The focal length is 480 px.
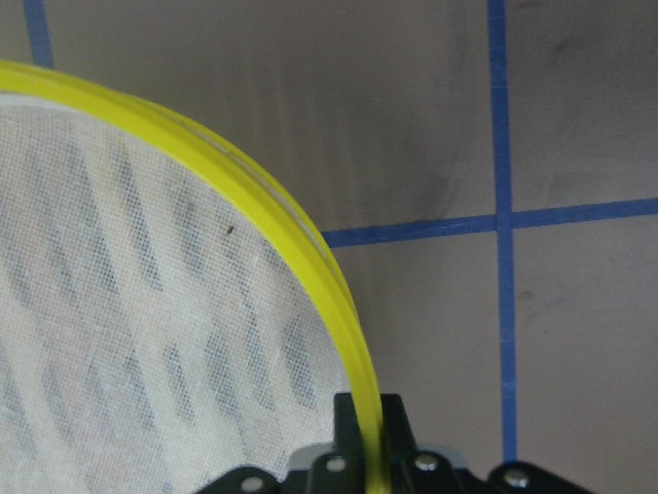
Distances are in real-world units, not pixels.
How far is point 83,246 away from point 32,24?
5.87 inches

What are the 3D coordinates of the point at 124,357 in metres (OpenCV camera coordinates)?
(-0.077, 0.041, 0.177)

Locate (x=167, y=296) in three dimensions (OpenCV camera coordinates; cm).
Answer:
(-5.8, 1.8, 17.0)

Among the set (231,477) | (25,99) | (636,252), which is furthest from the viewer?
(636,252)

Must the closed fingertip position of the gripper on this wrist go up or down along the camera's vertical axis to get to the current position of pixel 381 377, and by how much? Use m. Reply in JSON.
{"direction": "down", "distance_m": 0.021}

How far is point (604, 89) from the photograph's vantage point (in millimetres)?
273

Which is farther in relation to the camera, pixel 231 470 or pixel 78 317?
pixel 78 317

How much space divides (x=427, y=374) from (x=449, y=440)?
49 mm

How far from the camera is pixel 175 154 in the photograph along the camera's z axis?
11.8 cm

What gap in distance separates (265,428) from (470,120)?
19.5 cm

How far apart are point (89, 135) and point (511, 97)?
0.715ft

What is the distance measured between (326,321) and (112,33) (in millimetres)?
205

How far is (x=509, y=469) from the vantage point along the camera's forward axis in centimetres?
10.7

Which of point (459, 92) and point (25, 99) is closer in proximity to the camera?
point (25, 99)

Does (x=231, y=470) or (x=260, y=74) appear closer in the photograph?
(x=231, y=470)

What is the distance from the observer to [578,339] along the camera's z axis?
0.979 ft

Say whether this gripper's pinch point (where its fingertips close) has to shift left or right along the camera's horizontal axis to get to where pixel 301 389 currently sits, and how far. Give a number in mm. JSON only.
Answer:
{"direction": "left", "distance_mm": 22}

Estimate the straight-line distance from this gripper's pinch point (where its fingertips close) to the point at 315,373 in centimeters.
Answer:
2.3

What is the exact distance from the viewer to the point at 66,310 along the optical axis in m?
0.174

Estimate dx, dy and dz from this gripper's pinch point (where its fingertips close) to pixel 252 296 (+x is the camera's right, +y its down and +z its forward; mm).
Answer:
(-39, -41, 3)

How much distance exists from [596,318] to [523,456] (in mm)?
100

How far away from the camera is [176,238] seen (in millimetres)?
164

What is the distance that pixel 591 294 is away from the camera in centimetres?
29.4

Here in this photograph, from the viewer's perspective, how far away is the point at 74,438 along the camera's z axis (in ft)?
0.608

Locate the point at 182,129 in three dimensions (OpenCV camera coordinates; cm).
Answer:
(-3.7, -2.9, 11.9)

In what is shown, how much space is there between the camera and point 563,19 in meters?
0.264

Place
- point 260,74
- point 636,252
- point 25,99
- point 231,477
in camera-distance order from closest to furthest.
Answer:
point 231,477, point 25,99, point 260,74, point 636,252
